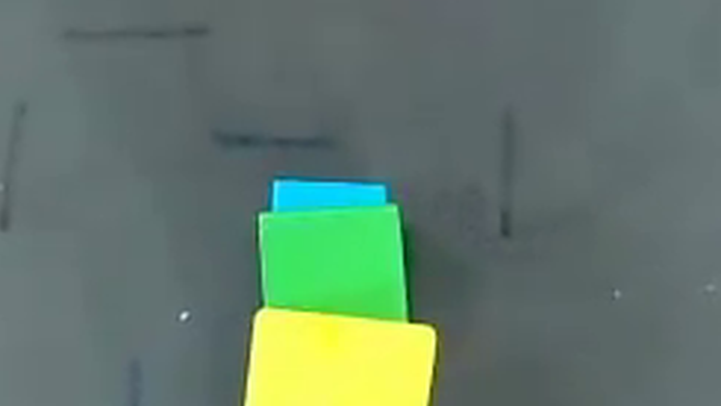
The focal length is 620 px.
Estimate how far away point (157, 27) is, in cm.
19.1
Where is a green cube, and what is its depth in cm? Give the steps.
Pixel: (334, 263)
Edges: (260, 263), (401, 263)
Size in the image = 401 - 260 = 141 px
Actual size: about 3.0 cm
Distance = focal length * actual size / size in the image = 620 * 3.0 / 141 = 13.2 cm
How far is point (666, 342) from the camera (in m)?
0.195
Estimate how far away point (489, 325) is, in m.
0.192
